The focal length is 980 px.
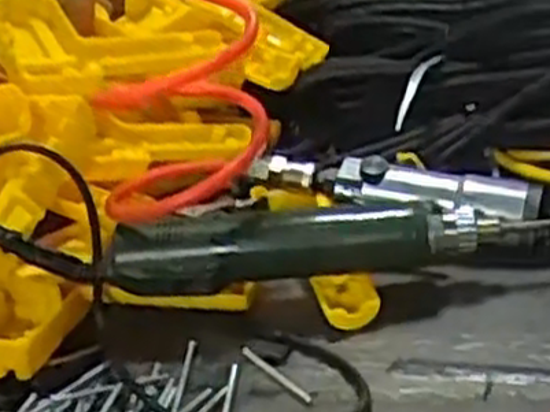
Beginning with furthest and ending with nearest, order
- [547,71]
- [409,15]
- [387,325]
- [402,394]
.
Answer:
1. [409,15]
2. [547,71]
3. [387,325]
4. [402,394]

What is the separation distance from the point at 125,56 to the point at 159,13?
10.2cm

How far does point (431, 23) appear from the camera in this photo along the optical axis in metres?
0.743

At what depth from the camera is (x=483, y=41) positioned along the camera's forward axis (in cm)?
71.0

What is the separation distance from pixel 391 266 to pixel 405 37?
246mm

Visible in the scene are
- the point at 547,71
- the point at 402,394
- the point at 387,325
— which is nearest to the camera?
the point at 402,394

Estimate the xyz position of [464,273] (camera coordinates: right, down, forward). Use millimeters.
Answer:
(115, 41, 586)

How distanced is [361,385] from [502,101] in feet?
0.876

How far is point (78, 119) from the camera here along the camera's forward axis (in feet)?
2.012

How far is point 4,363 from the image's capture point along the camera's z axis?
0.542 metres

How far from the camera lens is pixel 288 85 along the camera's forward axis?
2.412 feet

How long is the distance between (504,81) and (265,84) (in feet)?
0.577

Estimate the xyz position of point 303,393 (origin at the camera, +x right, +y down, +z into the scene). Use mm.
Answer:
(16, 99, 515)

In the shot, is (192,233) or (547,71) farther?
(547,71)

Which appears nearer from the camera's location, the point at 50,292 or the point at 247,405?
the point at 247,405

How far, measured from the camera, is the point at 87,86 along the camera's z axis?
0.667 m

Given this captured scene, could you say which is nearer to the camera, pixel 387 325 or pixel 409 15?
pixel 387 325

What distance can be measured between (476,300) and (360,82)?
219 millimetres

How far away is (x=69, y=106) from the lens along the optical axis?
611 mm

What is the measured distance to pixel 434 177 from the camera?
1.985 feet

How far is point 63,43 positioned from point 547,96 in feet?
1.128

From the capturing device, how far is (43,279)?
1.903ft

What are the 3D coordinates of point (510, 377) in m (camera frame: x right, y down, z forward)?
(0.121, 0.088, 0.492)
